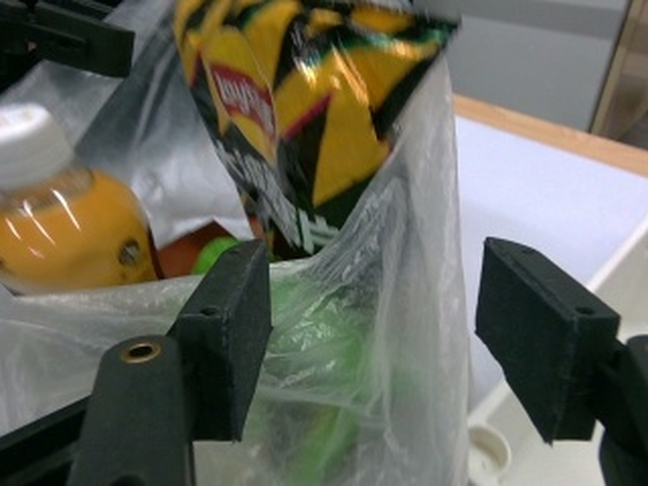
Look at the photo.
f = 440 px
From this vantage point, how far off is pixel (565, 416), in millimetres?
About 72 mm from the camera.
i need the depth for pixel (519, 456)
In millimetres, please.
Roughly 206 mm from the viewpoint.
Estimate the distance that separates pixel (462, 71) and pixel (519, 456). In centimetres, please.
Estimated: 153.7 cm.
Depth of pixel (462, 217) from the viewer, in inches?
Depth: 13.8 in.
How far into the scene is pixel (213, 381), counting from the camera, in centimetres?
Estimated at 7.1 cm.
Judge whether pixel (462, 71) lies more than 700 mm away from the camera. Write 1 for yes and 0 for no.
1
